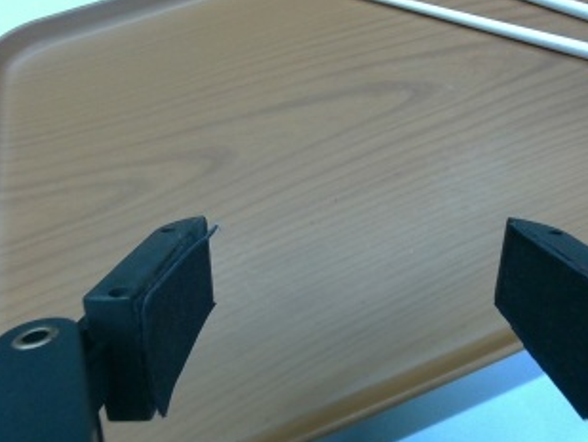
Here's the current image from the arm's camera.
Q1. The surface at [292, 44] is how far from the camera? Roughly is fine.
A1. 225 mm

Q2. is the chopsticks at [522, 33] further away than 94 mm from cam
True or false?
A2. true

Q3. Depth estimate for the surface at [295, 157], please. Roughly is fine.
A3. 184 mm

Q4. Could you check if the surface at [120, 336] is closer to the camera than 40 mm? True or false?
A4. false

